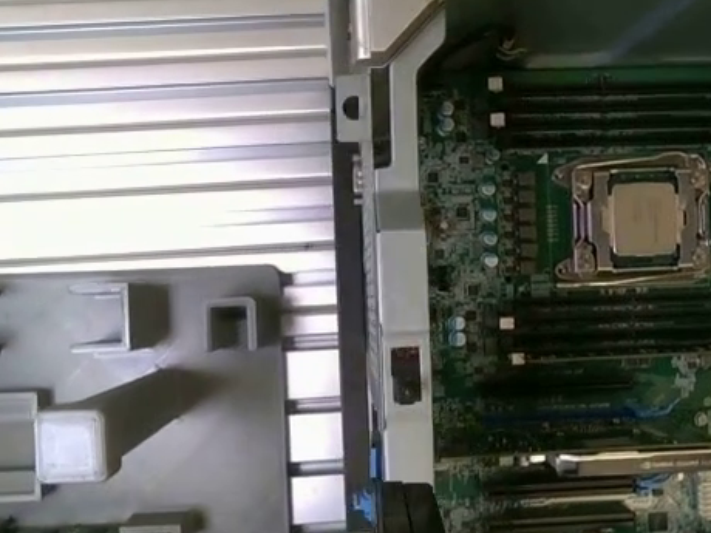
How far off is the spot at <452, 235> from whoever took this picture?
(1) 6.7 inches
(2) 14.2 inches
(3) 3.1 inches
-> (2)
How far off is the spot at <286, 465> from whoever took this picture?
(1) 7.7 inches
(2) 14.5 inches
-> (2)
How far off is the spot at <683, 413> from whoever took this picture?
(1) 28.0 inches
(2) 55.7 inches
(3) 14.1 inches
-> (3)
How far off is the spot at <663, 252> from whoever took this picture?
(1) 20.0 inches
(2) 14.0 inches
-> (2)
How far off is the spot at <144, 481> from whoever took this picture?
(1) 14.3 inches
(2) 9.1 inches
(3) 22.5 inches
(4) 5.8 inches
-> (1)
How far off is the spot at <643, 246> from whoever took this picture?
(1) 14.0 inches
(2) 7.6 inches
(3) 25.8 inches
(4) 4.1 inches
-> (1)
